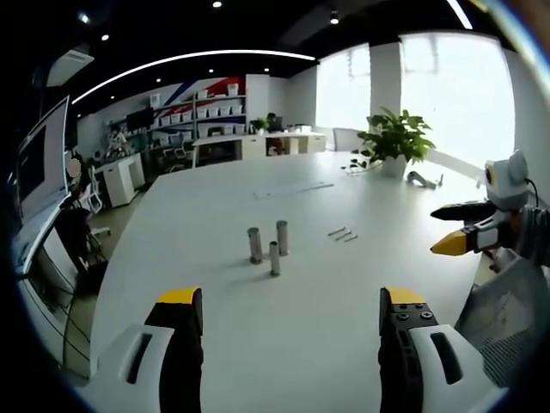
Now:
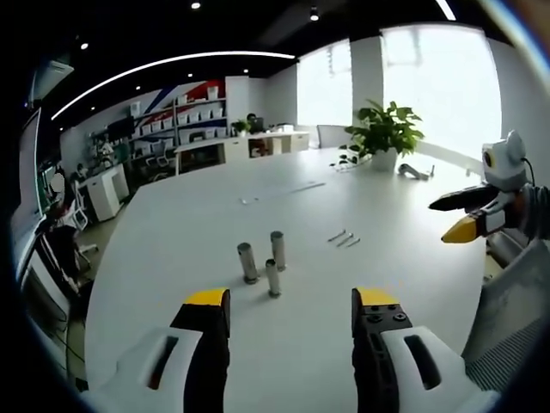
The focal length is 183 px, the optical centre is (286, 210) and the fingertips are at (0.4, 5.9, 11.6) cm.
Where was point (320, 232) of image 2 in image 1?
[324, 228]
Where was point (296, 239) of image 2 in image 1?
[302, 232]
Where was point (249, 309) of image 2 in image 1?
[252, 286]
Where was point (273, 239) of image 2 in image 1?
[279, 227]
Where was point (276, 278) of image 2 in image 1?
[277, 260]
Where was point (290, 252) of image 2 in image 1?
[293, 241]
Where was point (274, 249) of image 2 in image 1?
[279, 236]
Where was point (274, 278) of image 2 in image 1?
[275, 260]
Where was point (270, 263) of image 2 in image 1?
[273, 245]
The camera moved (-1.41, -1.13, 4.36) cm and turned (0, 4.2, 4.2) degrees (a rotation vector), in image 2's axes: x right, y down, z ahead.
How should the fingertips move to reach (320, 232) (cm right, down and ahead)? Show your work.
In image 1: (324, 228)
Lens distortion: small
Corrected for the turn = (324, 228) rotated by (0, -4.2, -4.2) degrees = (311, 225)
Parallax in x = 311 - 320 = -9 px, too small to triangulate
Depth ≈ 37.5 cm
Right of the camera ≈ 7.3 cm
Down from the camera ≈ 4.7 cm
Offset = (right, down, depth) - fingertips = (7.3, 4.7, 37.5) - (0.4, 5.9, 11.6) = (6.9, -1.2, 25.9) cm
If I closed now, would that point be between the fingertips? no
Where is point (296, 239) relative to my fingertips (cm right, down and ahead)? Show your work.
In image 1: (302, 232)
Lens distortion: small
Corrected for the turn = (302, 232) rotated by (0, -4.2, -4.2) degrees = (290, 231)
Parallax in y = 231 - 239 = -8 px, too small to triangulate
Depth ≈ 35.7 cm
Right of the camera ≈ 2.1 cm
Down from the camera ≈ 5.8 cm
Offset = (right, down, depth) - fingertips = (2.1, 5.8, 35.7) - (0.4, 5.9, 11.6) = (1.7, -0.1, 24.1) cm
If I closed now, would that point be between the fingertips? no
